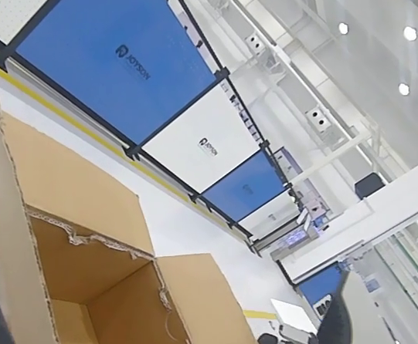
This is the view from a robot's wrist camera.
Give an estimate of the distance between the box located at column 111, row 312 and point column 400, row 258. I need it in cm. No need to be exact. Roughly 729 cm.
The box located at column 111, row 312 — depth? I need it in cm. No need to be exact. Roughly 57 cm.
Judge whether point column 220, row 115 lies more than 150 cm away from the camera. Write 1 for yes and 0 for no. 1
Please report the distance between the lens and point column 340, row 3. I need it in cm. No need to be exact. Roughly 688 cm.
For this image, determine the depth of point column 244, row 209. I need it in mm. Roughly 5079 mm.
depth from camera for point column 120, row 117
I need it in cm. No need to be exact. Roughly 310 cm.
